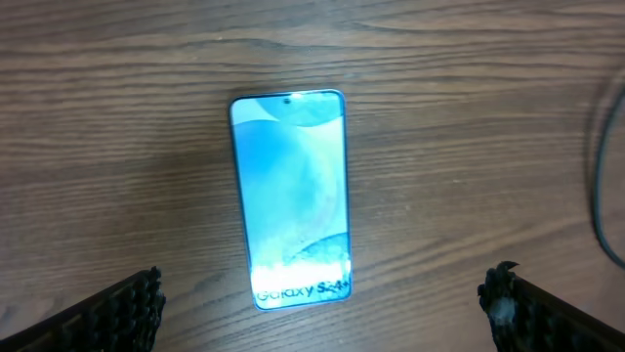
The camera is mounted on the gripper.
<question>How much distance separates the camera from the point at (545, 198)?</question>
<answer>about 26.0 centimetres</answer>
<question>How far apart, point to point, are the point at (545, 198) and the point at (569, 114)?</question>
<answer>about 6.8 centimetres</answer>
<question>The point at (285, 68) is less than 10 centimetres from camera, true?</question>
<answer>nope</answer>
